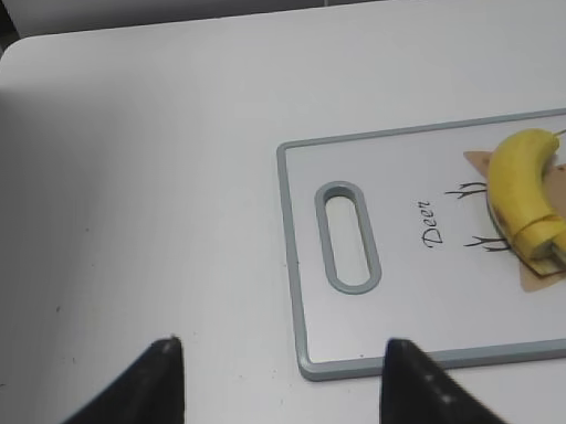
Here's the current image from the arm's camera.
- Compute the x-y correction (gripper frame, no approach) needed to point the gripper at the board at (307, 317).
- Right by 0.8 inches / down by 4.4 inches.
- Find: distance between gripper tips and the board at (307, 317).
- Approximately 10.1 inches.
